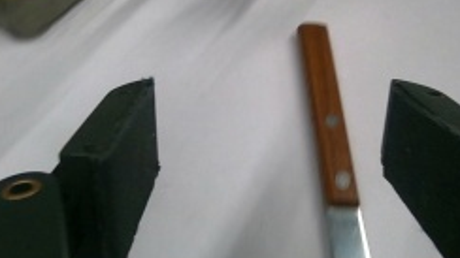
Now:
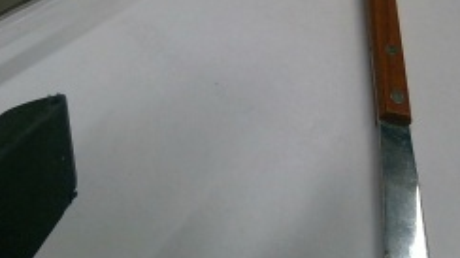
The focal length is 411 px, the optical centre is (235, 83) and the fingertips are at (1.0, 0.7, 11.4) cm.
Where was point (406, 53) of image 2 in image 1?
[349, 113]
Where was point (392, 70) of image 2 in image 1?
[335, 147]
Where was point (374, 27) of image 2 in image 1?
[312, 92]
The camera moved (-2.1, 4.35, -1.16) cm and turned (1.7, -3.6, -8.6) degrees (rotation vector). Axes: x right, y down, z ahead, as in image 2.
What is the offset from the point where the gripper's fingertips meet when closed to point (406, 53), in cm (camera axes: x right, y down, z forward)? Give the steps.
Same point in image 1: (349, 113)
Lens distortion: small
With the camera's turn undone = (349, 113) rotated by (-1.7, 3.6, 8.6) degrees = (371, 145)
Parallax in y = 145 − 53 = 92 px
Pixels from centre = 145 − 83 = 62 px
Depth = (focal length × move down − pixels from centre × move ahead) / parallax = (411 × 4.35 − 62 × (-1.16)) / 92 = (1787.85 − (-71.92)) / 92 = 1859.77 / 92 = 20.2 cm
Right of the camera = (x − centre x) × depth / focal length = (406 − 235) × 20.2 / 411 = 8.4 cm
Down from the camera = (y − centre y) × depth / focal length = (53 − 83) × 20.2 / 411 = -1.5 cm
Offset = (right, down, depth) − fingertips = (8.4, -1.5, 20.2) − (1.0, 0.7, 11.4) = (7.4, -2.2, 8.8) cm
Between the fingers? no
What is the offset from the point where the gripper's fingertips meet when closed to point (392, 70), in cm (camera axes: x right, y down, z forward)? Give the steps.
Same point in image 1: (335, 147)
Lens distortion: small
With the camera's turn undone = (335, 147) rotated by (-1.7, 3.6, 8.6) degrees = (351, 177)
Parallax in y = 177 − 70 = 107 px
Pixels from centre = 177 − 83 = 94 px
Depth = (focal length × move down − pixels from centre × move ahead) / parallax = (411 × 4.35 − 94 × (-1.16)) / 107 = (1787.85 − (-109.04)) / 107 = 1896.89 / 107 = 17.7 cm
Right of the camera = (x − centre x) × depth / focal length = (392 − 235) × 17.7 / 411 = 6.8 cm
Down from the camera = (y − centre y) × depth / focal length = (70 − 83) × 17.7 / 411 = -0.6 cm
Offset = (right, down, depth) − fingertips = (6.8, -0.6, 17.7) − (1.0, 0.7, 11.4) = (5.8, -1.3, 6.3) cm
Between the fingers? no
